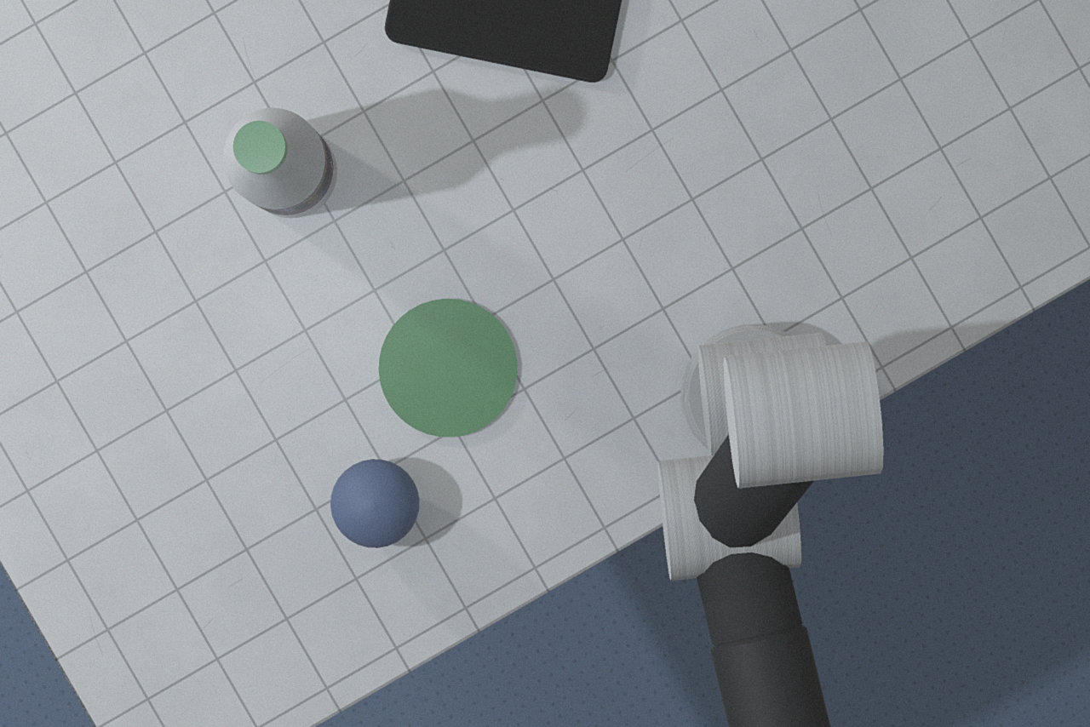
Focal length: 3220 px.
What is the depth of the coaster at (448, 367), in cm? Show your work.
Real size: about 8.9 cm
Edges: (448, 299), (448, 437)
Apparent size = 437 - 299 = 138 px
Distance = focal length * real size / apparent size = 3220 * 8.9 / 138 = 207.7 cm
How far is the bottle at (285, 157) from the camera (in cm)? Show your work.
Real size: about 5.8 cm
Edges: (245, 198), (314, 129)
Apparent size = sqrt((314 - 245)^2 + (198 - 129)^2) = 98 px
Distance = focal length * real size / apparent size = 3220 * 5.8 / 98 = 190.6 cm
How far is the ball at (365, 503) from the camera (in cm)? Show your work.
Real size: about 5.6 cm
Edges: (330, 503), (419, 503)
Apparent size = 419 - 330 = 89 px
Distance = focal length * real size / apparent size = 3220 * 5.6 / 89 = 202.6 cm
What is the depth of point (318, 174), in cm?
193.7
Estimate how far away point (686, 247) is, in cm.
207.6
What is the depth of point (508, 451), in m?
2.075
